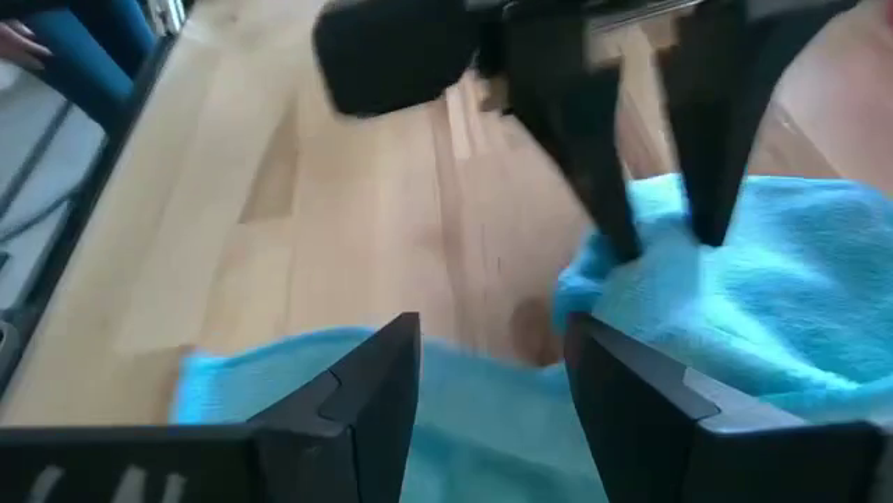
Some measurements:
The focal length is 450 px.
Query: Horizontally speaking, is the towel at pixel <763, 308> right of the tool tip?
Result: yes
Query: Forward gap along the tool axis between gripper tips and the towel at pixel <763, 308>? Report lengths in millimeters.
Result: 49 mm
